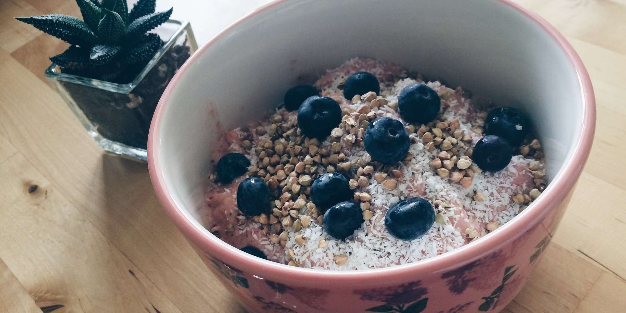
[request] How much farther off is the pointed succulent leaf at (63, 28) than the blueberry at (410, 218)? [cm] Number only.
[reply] 6.0
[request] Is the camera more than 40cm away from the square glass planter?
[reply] No.
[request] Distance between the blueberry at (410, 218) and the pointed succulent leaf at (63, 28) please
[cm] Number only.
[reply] 15.8
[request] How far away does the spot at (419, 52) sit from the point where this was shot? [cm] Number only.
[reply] 25.4
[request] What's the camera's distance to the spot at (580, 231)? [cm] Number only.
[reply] 23.1
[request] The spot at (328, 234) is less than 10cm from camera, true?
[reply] No.
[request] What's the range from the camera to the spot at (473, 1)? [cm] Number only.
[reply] 22.8
